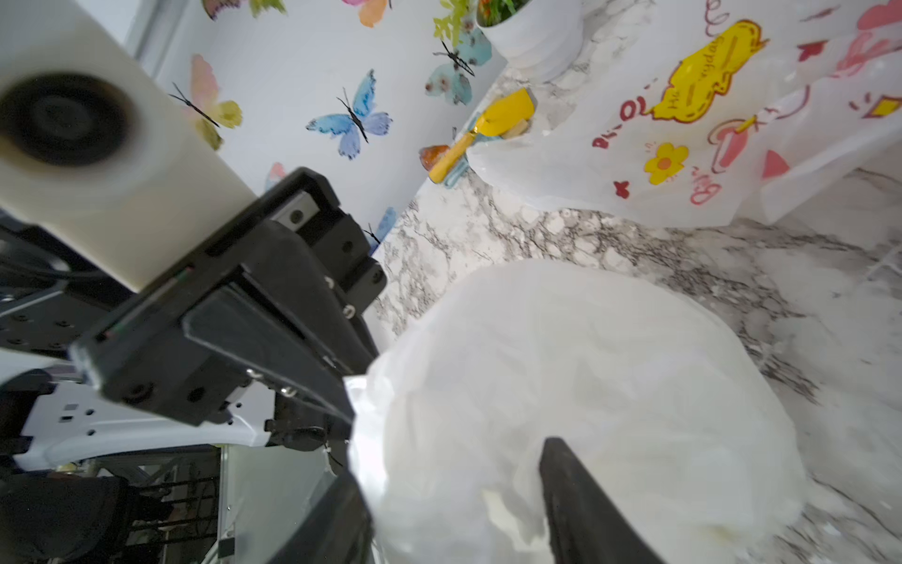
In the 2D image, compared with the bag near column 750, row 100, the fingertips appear lower.
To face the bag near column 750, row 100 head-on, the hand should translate 21 cm to the right and 9 cm up.
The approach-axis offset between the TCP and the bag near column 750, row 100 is 20 cm.
